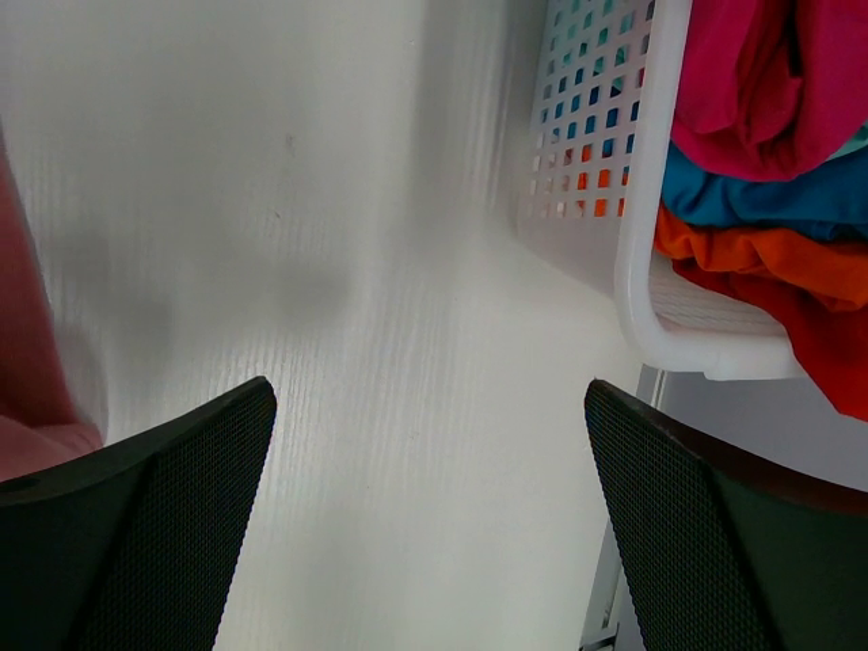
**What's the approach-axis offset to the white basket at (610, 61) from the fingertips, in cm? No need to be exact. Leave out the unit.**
11

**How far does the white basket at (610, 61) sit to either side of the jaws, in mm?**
63 to the right

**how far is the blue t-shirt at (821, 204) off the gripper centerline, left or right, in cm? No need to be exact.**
17 to the right

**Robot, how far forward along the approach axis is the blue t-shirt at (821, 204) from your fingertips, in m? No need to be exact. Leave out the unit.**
0.10

